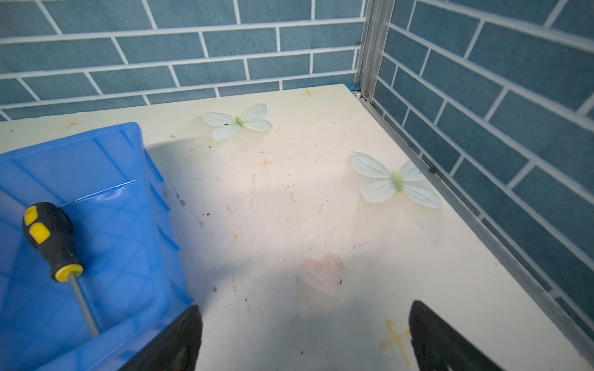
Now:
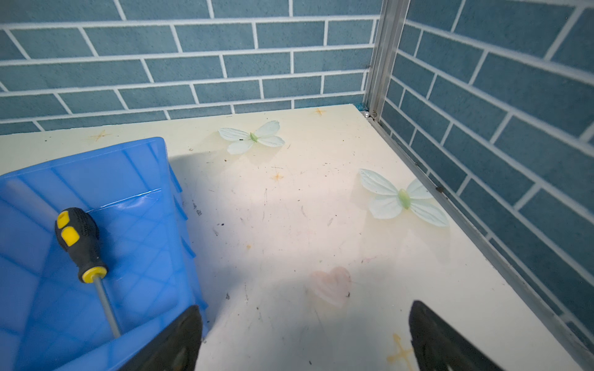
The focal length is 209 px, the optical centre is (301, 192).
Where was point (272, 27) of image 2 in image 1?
[254, 0]
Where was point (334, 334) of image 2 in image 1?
[326, 322]
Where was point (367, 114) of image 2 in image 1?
[358, 94]
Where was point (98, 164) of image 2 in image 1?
[65, 154]
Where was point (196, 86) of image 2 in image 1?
[175, 67]
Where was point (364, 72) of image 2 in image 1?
[355, 49]
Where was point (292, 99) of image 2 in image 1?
[280, 80]
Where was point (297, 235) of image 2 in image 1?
[287, 222]
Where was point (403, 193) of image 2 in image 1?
[396, 175]
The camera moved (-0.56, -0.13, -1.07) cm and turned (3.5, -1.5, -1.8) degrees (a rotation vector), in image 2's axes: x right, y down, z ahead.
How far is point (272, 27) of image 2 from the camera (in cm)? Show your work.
Same point in image 1: (254, 0)
Lens distortion: small, but non-square pixels can throw off triangulation
Depth by eye ≈ 35.5 cm
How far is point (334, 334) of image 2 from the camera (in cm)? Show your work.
Same point in image 1: (326, 322)
Lens distortion: small, but non-square pixels can throw off triangulation
Depth by eye ≈ 16.0 cm
